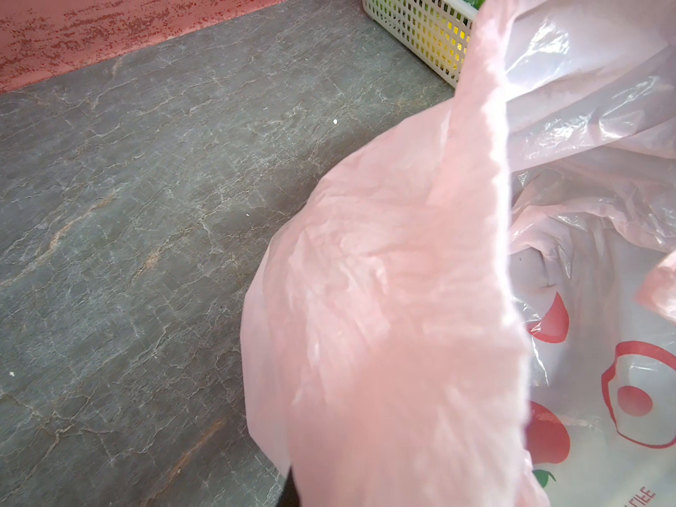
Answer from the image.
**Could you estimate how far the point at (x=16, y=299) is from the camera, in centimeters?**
26.9 cm

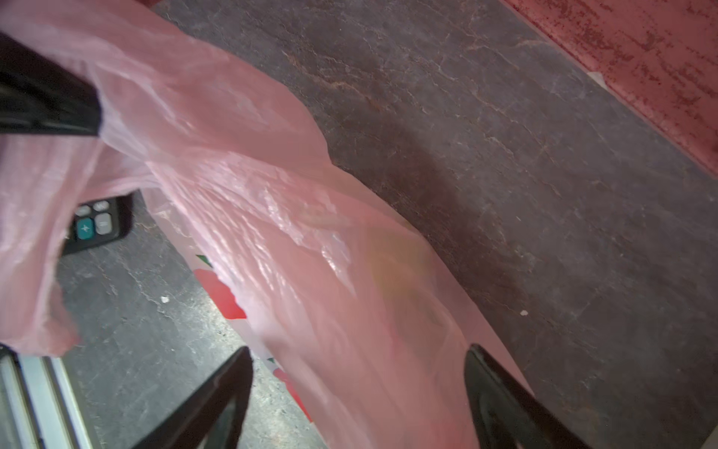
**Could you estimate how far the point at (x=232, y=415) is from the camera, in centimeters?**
8.2 cm

